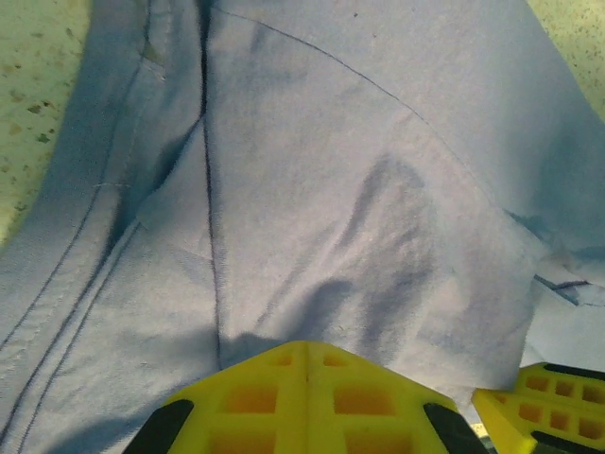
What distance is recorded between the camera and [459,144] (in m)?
0.20

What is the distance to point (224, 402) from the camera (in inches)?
2.61

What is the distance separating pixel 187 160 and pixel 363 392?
3.71 inches

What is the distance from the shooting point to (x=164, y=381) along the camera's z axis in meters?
0.15

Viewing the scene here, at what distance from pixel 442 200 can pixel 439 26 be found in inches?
3.23

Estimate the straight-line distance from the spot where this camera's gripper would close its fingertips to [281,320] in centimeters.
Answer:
7.7

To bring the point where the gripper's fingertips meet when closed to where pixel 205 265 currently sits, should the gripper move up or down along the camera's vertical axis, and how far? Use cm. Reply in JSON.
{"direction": "up", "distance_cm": 1.9}

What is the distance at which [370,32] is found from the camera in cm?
15.0

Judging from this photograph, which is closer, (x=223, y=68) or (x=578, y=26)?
(x=223, y=68)

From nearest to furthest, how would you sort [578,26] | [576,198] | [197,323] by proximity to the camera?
[197,323] < [578,26] < [576,198]

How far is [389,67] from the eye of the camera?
6.31 inches

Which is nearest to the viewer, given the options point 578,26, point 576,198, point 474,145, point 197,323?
point 197,323

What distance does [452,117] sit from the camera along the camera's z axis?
0.619ft

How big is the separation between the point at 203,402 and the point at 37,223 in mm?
85

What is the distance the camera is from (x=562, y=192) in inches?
10.61

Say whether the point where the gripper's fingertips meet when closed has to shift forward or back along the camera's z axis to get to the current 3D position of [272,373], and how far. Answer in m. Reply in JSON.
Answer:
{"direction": "back", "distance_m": 0.020}

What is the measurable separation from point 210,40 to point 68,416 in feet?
0.46

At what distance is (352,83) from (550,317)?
299 millimetres

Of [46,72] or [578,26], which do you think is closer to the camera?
[46,72]

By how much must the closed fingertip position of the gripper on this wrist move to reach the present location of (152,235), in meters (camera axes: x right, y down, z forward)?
(-0.053, -0.031, 0.035)

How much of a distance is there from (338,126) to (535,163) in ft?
0.54

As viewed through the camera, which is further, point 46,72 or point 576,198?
point 576,198

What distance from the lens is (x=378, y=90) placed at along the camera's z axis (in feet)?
0.53

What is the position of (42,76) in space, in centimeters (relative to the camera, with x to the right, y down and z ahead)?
(-7.3, -4.2, 10.2)

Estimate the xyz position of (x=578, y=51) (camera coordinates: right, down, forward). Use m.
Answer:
(0.177, -0.112, 0.234)

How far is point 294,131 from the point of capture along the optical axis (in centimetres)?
14.5

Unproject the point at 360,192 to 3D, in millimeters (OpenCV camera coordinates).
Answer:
(27, -16, 170)
